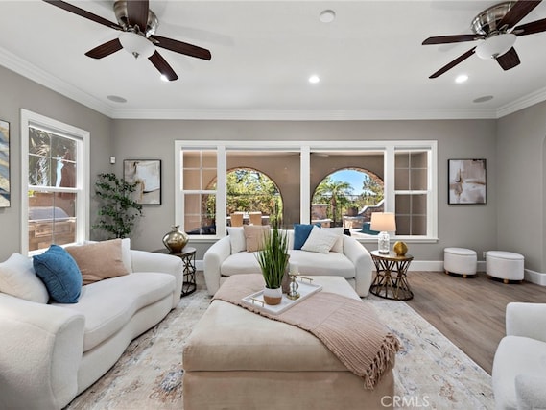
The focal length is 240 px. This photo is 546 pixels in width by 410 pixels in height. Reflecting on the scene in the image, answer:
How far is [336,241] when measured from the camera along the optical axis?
3458 mm

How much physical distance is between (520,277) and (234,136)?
4815 mm

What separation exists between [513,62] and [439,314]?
2.54m

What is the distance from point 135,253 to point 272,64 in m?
2.57

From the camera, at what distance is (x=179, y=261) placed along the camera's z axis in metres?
2.80

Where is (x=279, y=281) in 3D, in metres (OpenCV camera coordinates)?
(0.05, 0.55, 1.76)

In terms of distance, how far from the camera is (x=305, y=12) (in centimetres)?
187

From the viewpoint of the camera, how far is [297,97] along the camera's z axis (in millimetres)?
3485

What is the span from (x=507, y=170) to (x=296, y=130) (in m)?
3.49

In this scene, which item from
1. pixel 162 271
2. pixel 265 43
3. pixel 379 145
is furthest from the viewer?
pixel 379 145

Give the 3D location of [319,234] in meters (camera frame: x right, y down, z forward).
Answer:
(0.67, 0.42, 3.45)

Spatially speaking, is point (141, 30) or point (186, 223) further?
point (186, 223)

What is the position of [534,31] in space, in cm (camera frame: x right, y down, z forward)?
(195, -129, 172)

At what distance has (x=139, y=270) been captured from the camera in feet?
8.97

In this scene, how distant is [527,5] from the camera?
1.46 metres

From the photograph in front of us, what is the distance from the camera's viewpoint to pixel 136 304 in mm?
2095

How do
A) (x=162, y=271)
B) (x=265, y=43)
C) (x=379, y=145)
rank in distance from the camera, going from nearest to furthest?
1. (x=265, y=43)
2. (x=162, y=271)
3. (x=379, y=145)

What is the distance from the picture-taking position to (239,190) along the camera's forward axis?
200 inches

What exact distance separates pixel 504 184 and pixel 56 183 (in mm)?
6618

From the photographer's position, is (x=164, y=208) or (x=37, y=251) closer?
(x=37, y=251)

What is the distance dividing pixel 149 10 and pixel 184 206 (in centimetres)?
295

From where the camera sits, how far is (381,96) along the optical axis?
11.2 ft

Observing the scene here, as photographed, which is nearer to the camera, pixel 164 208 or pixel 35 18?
pixel 35 18
